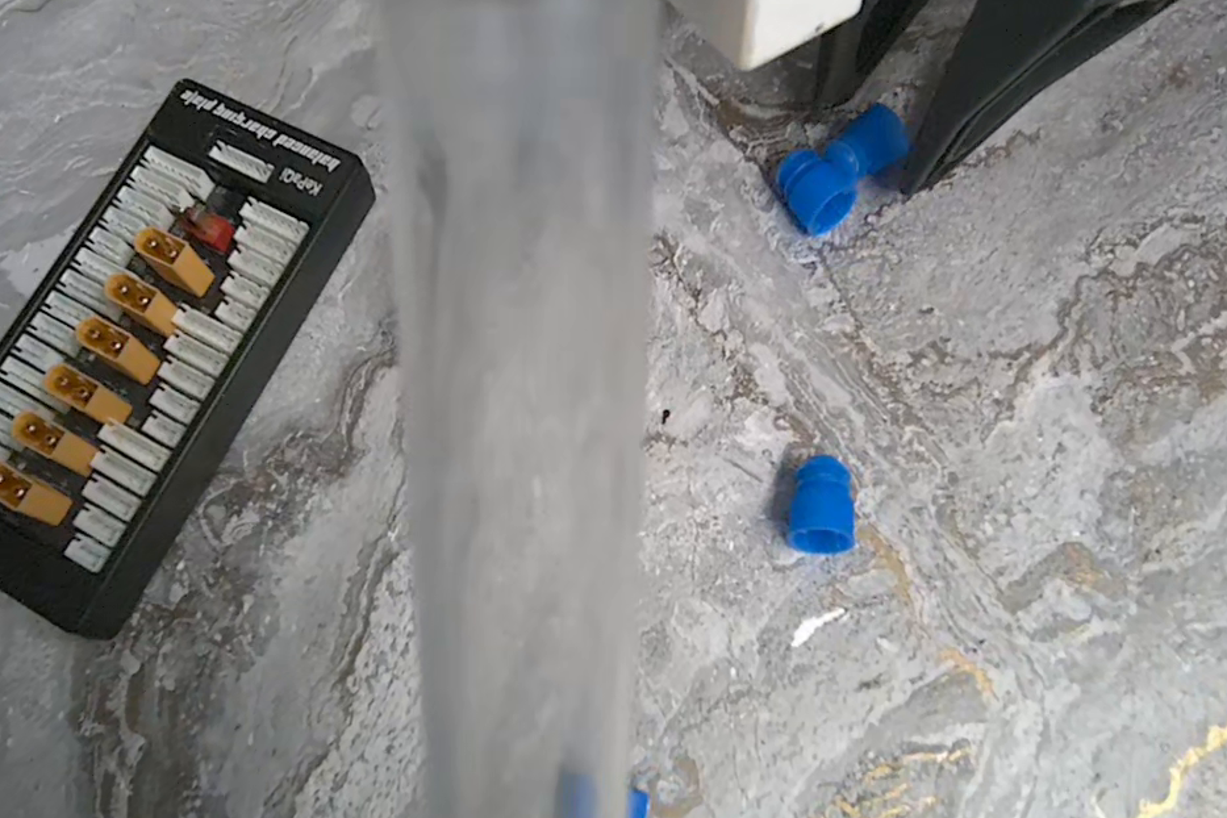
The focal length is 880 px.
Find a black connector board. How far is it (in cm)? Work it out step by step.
Position in the image: (55, 480)
Edge pixels: (40, 284), (244, 415)
Apparent size = √((244 - 40)² + (415 - 284)²) = 242 px
True size ≈ 6.9 cm
Distance = focal length · true size / apparent size = 880 · 6.9 / 242 = 25.1 cm
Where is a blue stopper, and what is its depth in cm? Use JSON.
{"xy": [818, 513], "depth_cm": 21.9}
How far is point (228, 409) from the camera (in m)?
0.240
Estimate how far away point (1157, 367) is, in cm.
23.1
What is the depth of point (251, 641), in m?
0.230
